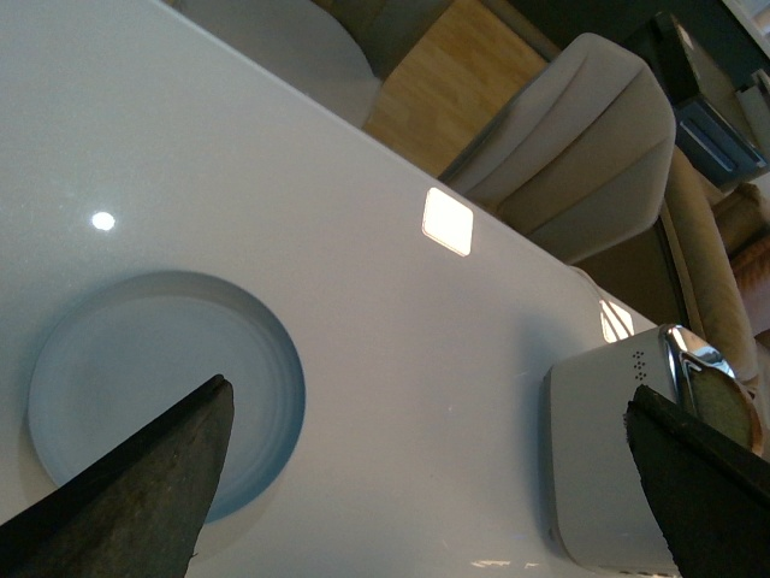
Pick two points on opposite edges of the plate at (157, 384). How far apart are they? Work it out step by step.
Actual span ≈ 20.3 cm
Opposite edges: (39, 356), (301, 422)
Apparent span = √((301 - 39)² + (422 - 356)²) = 270 px
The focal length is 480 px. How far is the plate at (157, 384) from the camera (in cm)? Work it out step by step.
Depth = focal length · actual span / apparent span = 480 · 20.3 / 270 = 36.1 cm
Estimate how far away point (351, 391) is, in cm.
47.4
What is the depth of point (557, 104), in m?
1.005
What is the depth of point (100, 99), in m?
0.453
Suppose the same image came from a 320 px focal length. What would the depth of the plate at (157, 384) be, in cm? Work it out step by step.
Depth = focal length · actual span / apparent span = 320 · 20.3 / 270 = 24.1 cm
